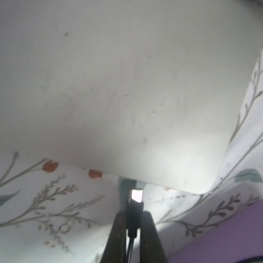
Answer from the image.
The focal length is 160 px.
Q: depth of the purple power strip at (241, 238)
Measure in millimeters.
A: 105
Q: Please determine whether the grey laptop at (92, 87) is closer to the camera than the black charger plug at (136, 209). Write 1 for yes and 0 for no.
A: 1
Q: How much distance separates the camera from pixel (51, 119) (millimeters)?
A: 70
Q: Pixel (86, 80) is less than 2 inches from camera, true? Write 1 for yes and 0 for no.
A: 0
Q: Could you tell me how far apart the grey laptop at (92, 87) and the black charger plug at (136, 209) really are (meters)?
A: 0.067
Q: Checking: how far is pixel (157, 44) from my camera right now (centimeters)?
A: 7.2
